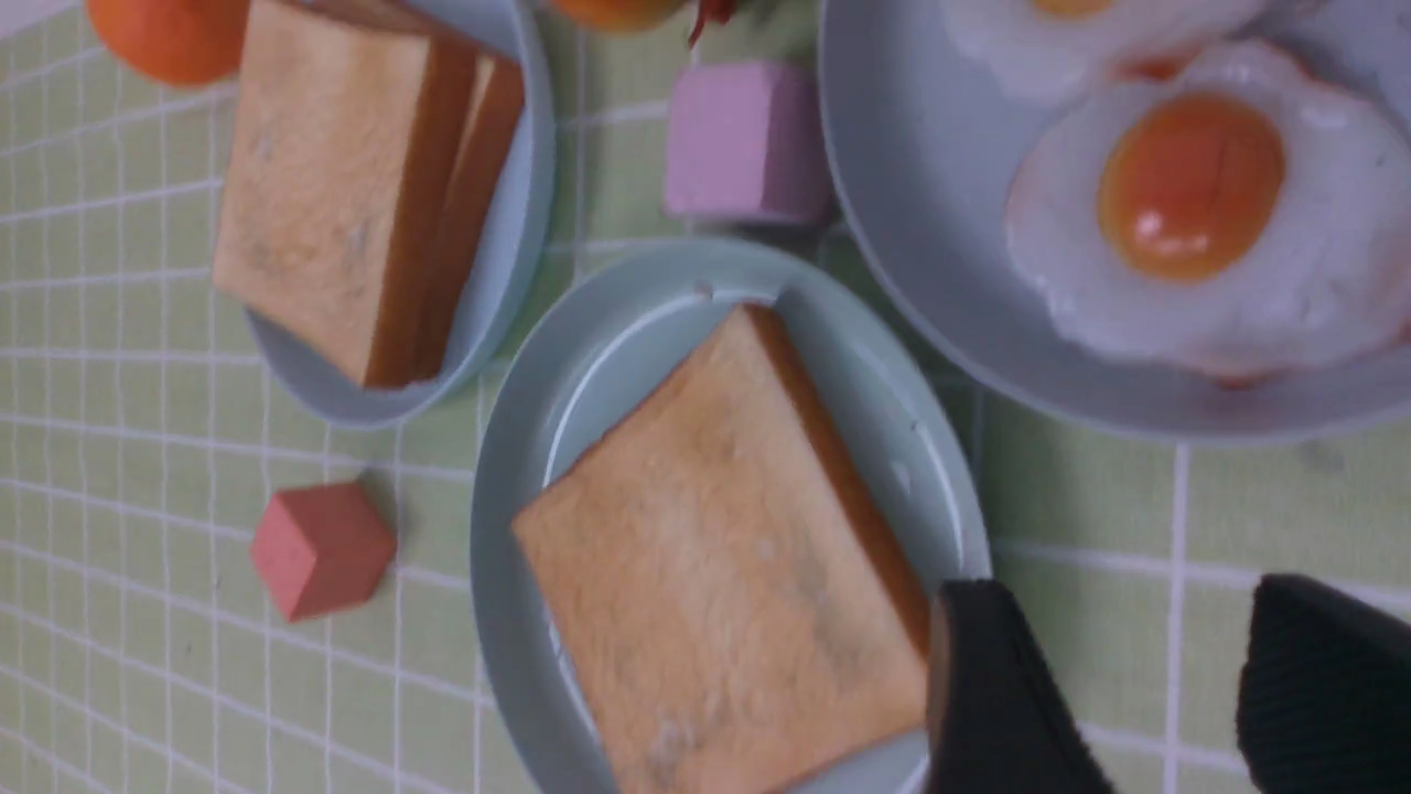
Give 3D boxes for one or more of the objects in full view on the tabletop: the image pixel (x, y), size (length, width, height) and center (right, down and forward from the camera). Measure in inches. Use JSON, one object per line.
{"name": "pink cube", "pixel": [745, 145], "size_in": [1.6, 1.4, 1.3], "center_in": [0.6, -2.6, 10.9]}

